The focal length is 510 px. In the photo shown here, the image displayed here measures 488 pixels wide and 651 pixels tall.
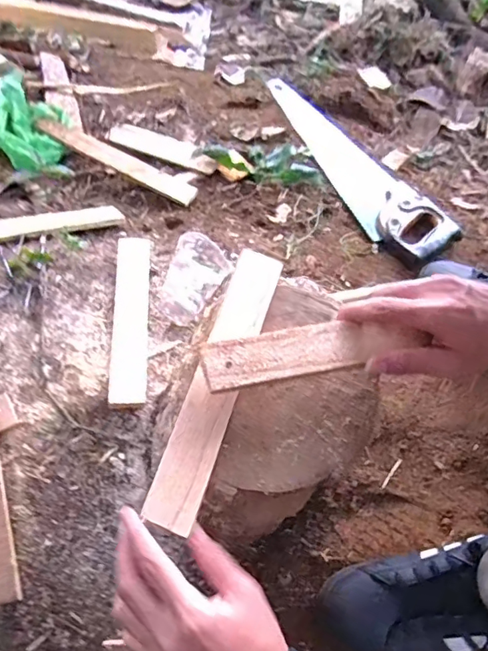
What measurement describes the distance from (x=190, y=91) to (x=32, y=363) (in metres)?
0.696

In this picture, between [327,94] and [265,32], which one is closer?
[327,94]

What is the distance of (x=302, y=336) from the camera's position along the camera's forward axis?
40.5 centimetres

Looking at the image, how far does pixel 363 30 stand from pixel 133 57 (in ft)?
1.653

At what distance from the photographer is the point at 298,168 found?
866mm

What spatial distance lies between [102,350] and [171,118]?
566 mm

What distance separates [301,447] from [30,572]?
1.032 feet

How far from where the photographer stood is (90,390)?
1.787 feet

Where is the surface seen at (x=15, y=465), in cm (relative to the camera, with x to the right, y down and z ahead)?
(-24.0, 14.8, 50.8)

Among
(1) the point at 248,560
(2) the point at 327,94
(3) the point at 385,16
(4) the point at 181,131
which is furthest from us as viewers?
(3) the point at 385,16

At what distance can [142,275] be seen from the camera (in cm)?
65.3

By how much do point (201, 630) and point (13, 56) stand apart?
1086mm

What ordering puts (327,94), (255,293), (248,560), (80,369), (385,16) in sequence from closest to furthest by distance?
(255,293), (248,560), (80,369), (327,94), (385,16)

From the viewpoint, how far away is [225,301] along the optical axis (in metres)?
0.442

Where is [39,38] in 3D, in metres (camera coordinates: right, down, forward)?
(-0.415, -0.568, 1.116)

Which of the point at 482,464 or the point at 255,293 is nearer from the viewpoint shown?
the point at 255,293

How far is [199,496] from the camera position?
358 millimetres

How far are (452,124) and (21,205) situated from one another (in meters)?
0.827

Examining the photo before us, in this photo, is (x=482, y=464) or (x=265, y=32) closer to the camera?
(x=482, y=464)

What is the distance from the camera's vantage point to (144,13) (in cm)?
133.4

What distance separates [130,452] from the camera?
20.73 inches

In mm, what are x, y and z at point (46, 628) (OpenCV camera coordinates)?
(-201, 308, 469)

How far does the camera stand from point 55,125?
2.927ft
